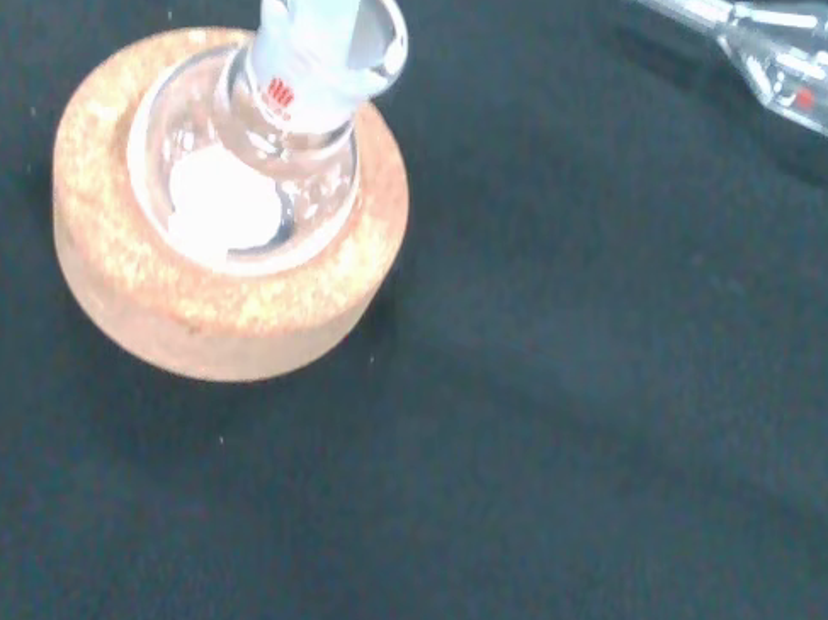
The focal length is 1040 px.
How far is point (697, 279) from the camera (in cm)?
30.8
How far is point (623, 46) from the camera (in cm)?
33.5
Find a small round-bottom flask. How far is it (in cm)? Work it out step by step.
Location: (243, 158)
Opposite edges: (164, 76), (356, 146)
Apparent size = sqrt((356 - 164)^2 + (146 - 76)^2) = 204 px
Real size ≈ 4.4 cm
Depth = focal length * real size / apparent size = 1040 * 4.4 / 204 = 22.4 cm
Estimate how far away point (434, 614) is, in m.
0.241
